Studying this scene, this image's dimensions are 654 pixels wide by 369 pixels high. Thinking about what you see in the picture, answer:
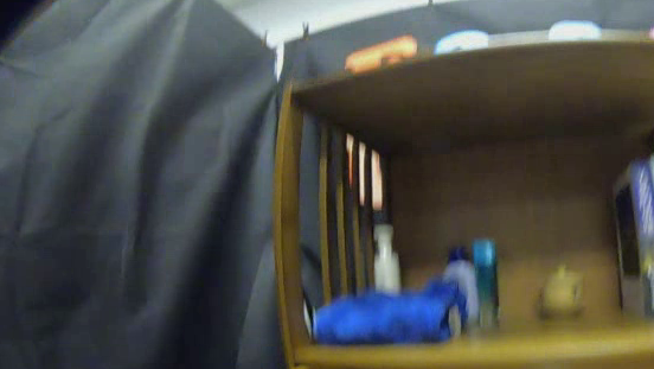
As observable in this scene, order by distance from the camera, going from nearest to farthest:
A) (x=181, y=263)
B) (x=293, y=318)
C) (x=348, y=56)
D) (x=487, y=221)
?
(x=293, y=318), (x=487, y=221), (x=181, y=263), (x=348, y=56)

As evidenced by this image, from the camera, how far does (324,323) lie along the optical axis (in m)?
0.47

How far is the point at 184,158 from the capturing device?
1193 millimetres

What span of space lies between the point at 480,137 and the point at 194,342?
3.186 ft

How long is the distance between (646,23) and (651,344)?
1495 mm

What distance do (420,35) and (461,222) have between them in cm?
111.5

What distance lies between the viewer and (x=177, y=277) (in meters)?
1.05

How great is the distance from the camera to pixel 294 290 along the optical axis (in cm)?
46.8

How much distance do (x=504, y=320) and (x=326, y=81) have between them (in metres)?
0.56

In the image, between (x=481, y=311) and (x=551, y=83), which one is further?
(x=481, y=311)

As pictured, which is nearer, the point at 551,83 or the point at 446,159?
the point at 551,83

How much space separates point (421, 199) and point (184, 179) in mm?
752

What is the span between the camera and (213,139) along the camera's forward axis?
52.84 inches

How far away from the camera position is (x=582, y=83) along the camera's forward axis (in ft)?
1.53

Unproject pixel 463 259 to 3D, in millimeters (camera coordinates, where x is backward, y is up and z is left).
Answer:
(-646, -150, -242)

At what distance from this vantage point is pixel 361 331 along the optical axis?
436 millimetres

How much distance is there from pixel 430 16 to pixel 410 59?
1.26 meters

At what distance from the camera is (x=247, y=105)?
1.56 meters

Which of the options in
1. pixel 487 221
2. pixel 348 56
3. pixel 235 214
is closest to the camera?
pixel 487 221

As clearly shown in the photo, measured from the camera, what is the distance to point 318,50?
1797 millimetres

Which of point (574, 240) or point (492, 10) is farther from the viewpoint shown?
point (492, 10)

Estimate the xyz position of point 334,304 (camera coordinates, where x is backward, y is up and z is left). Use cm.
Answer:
(-51.3, -18.5, -0.6)

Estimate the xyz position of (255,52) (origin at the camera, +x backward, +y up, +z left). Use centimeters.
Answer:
(-167.7, 69.6, 37.9)
